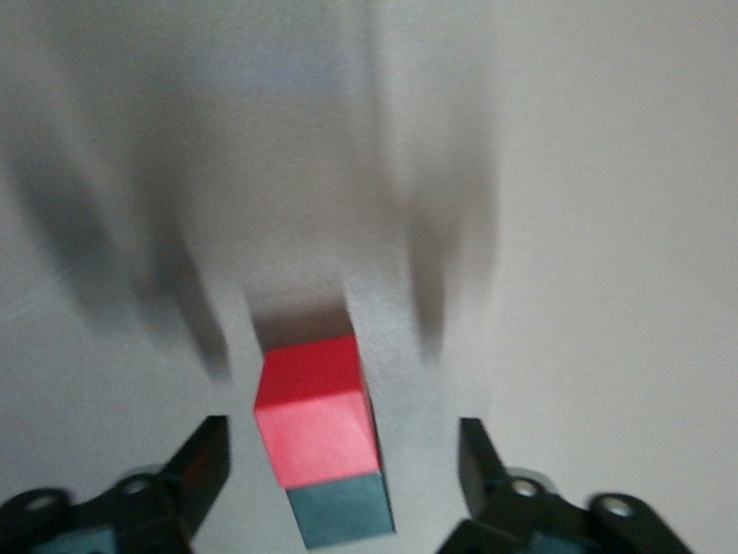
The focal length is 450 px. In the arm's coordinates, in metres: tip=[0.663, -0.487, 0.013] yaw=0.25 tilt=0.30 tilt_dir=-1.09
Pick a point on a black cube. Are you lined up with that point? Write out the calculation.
Black cube: pixel (340, 513)
Where the gripper would land: (344, 451)
Gap right in the picture ~ -0.002 m
Gap up in the picture ~ -0.007 m
Picture right, in the arm's axes = (cos(yaw), sin(yaw)) = (cos(0.25), sin(0.25)) = (0.969, 0.247)
Picture up, in the arm's axes = (-sin(yaw), cos(yaw)) = (-0.247, 0.969)
Move = gap right * picture right + gap up * picture up = -0.002 * (0.969, 0.247) + (-0.007) * (-0.247, 0.969) = (0.000, -0.007) m
New position = tip + move = (0.663, -0.487) + (0.000, -0.007) = (0.663, -0.494) m
Distance to move = sqrt(0.000**2 + (-0.007)**2) = 0.007 m
Lined up (within 0.02 m)? 0.007 < 0.02, so yes
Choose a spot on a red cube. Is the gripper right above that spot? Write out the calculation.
Red cube: pixel (313, 404)
Where the gripper would land: (344, 451)
Gap right in the picture ~ -0.007 m
Gap up in the picture ~ 0.036 m
Picture right, in the arm's axes = (cos(yaw), sin(yaw)) = (cos(0.25), sin(0.25)) = (0.969, 0.247)
Picture up, in the arm's axes = (-sin(yaw), cos(yaw)) = (-0.247, 0.969)
Move = gap right * picture right + gap up * picture up = -0.007 * (0.969, 0.247) + 0.036 * (-0.247, 0.969) = (-0.016, 0.033) m
New position = tip + move = (0.663, -0.487) + (-0.016, 0.033) = (0.647, -0.454) m
Distance to move = sqrt((-0.016)**2 + 0.033**2) = 0.037 m
Lined up (within 0.02 m)? 0.037 >= 0.02, so no
